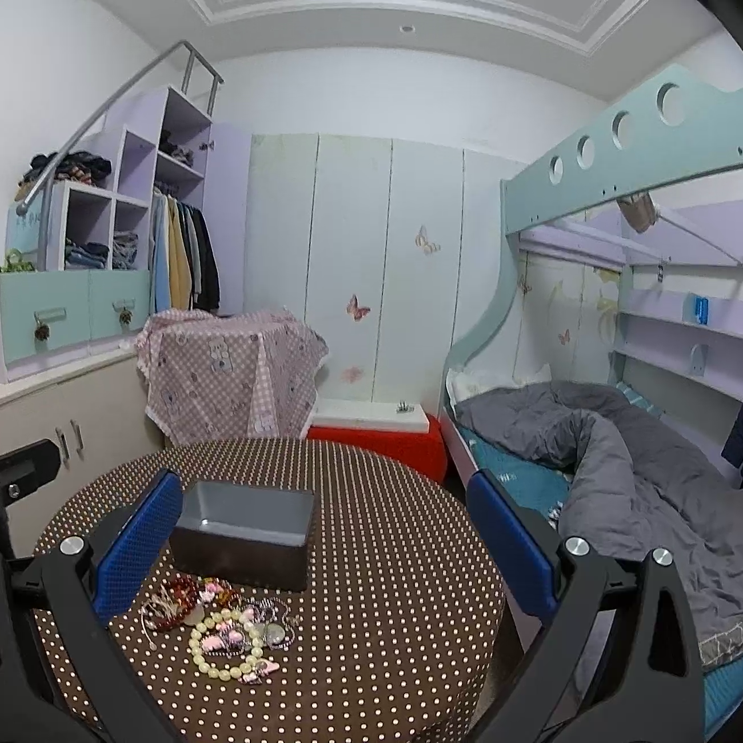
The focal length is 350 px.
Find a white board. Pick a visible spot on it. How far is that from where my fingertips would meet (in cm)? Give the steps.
Where the fingertips would meet: at (325, 471), depth ~ 12.9 cm
White board: at (354, 166), depth ~ 160.1 cm
Ahead = object depth - fingertip depth = 160.1 - 12.9 = 147.2 cm
Right of the fingertips ~ 16.4 cm
Down from the fingertips ~ -110.5 cm
Straight-line distance = sqrt(ahead**2 + right**2 + down**2) = sqrt(147.2**2 + 16.4**2 + (-110.5)**2) = 184.8 cm
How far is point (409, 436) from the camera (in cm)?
152.4
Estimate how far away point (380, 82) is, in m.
1.454
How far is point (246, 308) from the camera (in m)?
1.835
